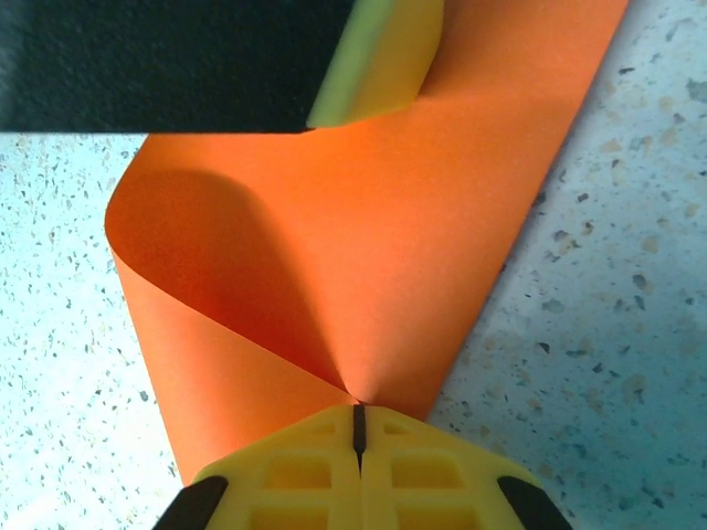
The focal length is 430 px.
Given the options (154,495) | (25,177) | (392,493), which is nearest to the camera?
(392,493)

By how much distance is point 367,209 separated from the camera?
0.094 m

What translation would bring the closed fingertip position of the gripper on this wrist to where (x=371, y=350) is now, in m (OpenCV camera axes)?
(0.002, -0.017, 0.001)

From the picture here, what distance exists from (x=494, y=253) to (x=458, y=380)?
0.028m

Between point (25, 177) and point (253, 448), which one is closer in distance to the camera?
point (253, 448)

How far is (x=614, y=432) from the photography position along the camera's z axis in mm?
79

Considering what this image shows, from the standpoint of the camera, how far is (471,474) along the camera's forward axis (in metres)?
0.063

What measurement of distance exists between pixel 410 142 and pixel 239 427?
0.080 m

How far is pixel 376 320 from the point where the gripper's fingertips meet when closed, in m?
0.024

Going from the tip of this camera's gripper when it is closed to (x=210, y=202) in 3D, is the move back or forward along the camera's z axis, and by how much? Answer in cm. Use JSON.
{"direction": "forward", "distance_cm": 1.8}

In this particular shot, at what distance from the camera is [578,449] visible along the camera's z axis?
82 mm

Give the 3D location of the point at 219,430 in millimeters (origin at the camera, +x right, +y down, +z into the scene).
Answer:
(-35, 41, 111)

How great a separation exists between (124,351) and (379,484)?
11.1cm

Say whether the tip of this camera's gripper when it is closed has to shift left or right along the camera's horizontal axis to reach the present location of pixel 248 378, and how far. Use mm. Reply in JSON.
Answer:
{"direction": "left", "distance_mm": 28}

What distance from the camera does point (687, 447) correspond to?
7.5cm

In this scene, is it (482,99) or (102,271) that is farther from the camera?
(102,271)

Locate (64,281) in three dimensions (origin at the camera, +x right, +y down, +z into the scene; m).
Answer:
(-0.103, 0.004, 0.151)

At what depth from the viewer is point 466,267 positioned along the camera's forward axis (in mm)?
86

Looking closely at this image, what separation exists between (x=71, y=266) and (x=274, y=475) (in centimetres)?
12.2

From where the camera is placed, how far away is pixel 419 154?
88 mm

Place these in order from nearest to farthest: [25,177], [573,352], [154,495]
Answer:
[573,352] < [154,495] < [25,177]

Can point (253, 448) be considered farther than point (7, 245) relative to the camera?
No

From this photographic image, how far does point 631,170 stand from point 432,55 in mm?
42

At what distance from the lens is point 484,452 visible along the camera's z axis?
6.9 cm

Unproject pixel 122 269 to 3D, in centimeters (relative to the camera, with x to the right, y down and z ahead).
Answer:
(-6.1, 0.0, 11.2)

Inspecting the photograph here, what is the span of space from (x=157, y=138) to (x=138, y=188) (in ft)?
0.048

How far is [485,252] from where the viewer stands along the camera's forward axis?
8.5cm
